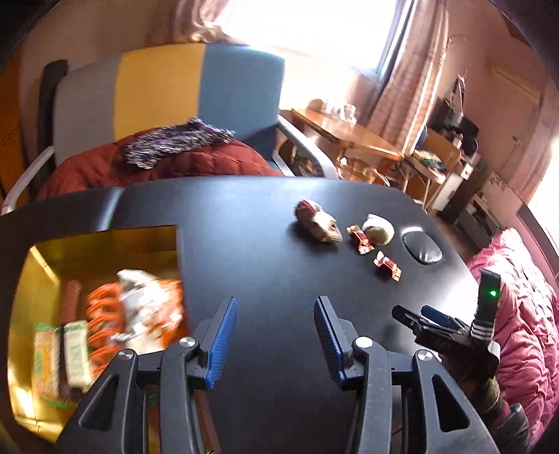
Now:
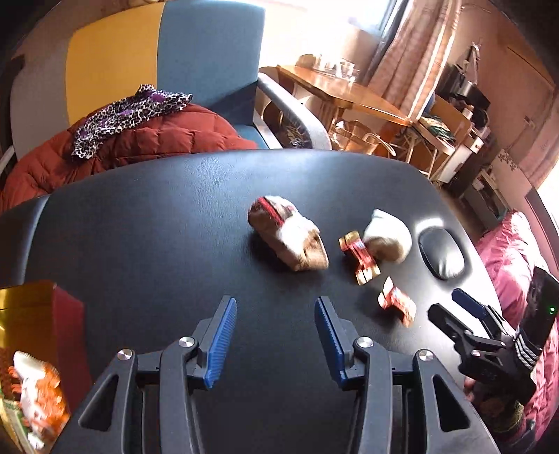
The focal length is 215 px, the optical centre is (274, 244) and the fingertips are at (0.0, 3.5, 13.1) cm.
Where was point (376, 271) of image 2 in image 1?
[371, 248]
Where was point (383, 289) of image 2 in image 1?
[377, 256]
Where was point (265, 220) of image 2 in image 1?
[305, 211]
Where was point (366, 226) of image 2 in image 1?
[363, 222]
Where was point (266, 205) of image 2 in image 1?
[305, 204]
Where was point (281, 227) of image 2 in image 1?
[314, 215]
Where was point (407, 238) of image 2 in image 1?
[391, 228]
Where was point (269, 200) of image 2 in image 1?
[307, 201]
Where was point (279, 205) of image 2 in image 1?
[312, 205]
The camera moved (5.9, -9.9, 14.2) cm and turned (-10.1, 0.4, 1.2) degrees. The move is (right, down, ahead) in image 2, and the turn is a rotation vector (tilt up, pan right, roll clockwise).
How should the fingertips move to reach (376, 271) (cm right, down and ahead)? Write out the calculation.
Match in image 1: (371, 248)
Lens distortion: small
Corrected for the turn = (371, 248) rotated by (10.1, -0.4, -1.2) degrees = (370, 208)
Shift in y = 208 - 271 = -63 px
Pixels from centre = 208 - 244 = -36 px
Depth = (focal length · move down - pixels from centre · move ahead) / shift = (215 · (-9.9) - (-36) · 14.2) / (-63) = (-2128.5 - (-511.2)) / (-63) = -1617.3 / (-63) = 25.7 cm
Right of the camera ≈ 13.2 cm
Down from the camera ≈ 3.6 cm
From the fingertips = (right, down, depth) - fingertips = (13.2, 3.6, 25.7) - (0.0, 3.5, 13.1) = (13.2, 0.1, 12.6) cm
Is that point where the fingertips would close? no
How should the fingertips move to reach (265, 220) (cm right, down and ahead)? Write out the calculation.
Match in image 1: (305, 211)
Lens distortion: small
Corrected for the turn = (305, 211) rotated by (10.1, -0.4, -1.2) degrees = (304, 170)
Shift in y = 170 - 220 = -50 px
Pixels from centre = 170 - 244 = -74 px
Depth = (focal length · move down - pixels from centre · move ahead) / shift = (215 · (-9.9) - (-74) · 14.2) / (-50) = (-2128.5 - (-1050.8)) / (-50) = -1077.7 / (-50) = 21.6 cm
Right of the camera = (x - centre x) · depth / focal length = (265 - 274) · 21.6 / 215 = -0.9 cm
Down from the camera = (y - centre y) · depth / focal length = (220 - 244) · 21.6 / 215 = -2.4 cm
From the fingertips = (right, down, depth) - fingertips = (-0.9, -2.4, 21.6) - (0.0, 3.5, 13.1) = (-0.9, -5.9, 8.5) cm
Is that point where the fingertips would close? no
